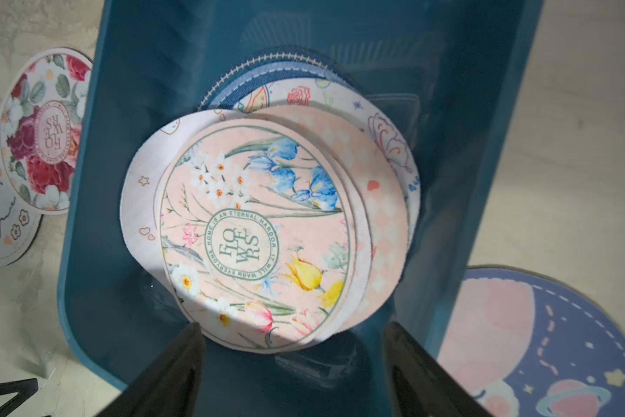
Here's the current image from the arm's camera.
[request] Measuring sideways from the rose coaster at (43,103), which edge of the frame, left or right, could a ruler reach in the shortest distance?
[reply] left
[request] If the centre marker had to be moved to sit on the rose coaster at (43,103), should the marker go left or right?
[reply] left
